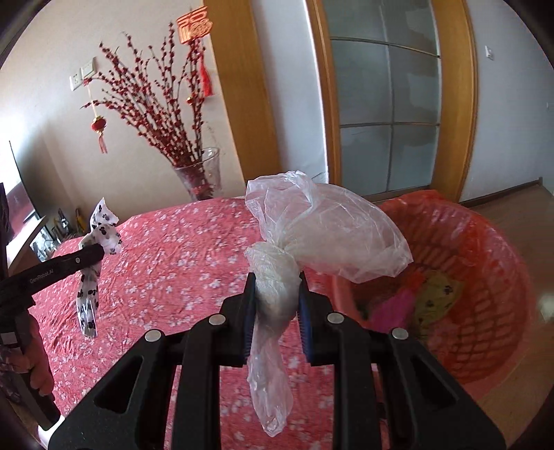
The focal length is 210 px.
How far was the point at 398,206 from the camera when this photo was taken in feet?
0.88

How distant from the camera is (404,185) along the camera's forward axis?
53.39 inches

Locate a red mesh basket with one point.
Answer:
(485, 277)

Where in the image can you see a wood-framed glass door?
(388, 104)

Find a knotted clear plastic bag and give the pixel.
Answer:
[329,225]

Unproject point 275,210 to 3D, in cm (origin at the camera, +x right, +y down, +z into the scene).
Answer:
(-0.1, -1.0, 14.4)

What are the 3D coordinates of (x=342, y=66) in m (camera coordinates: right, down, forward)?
(0.344, -0.831, 0.856)

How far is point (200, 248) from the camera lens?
0.921ft

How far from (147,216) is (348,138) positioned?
3.714 feet

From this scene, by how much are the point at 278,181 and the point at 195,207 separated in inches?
8.71

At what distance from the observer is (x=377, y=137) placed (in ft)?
3.69

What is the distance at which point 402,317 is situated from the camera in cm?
27.0

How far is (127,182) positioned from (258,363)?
40.54 inches

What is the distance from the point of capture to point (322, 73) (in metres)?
0.63

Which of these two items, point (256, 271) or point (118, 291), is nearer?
point (256, 271)

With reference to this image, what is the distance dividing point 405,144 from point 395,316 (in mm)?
1298

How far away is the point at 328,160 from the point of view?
33.80 inches

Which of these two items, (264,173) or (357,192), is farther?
(357,192)

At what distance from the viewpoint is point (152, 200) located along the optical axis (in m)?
0.89

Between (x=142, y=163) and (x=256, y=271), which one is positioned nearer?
(x=256, y=271)
